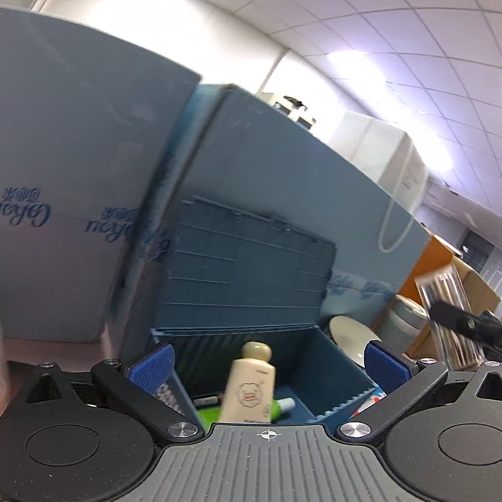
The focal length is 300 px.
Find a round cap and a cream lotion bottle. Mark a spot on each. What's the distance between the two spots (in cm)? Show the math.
Round cap: at (252, 349), depth ≈ 26.4 cm
Cream lotion bottle: at (248, 394), depth ≈ 23.9 cm
Offset across the image ≈ 3.4 cm
Depth offset = 26.4 - 23.9 = 2.5 cm
Straight-line distance = √(offset across the image² + depth offset²) = √(3.4² + 2.5²) = 4.2 cm
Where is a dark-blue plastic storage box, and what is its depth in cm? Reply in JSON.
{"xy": [246, 276], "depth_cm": 25.1}
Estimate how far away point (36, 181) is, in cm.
15.4
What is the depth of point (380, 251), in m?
0.406
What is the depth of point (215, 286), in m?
0.230
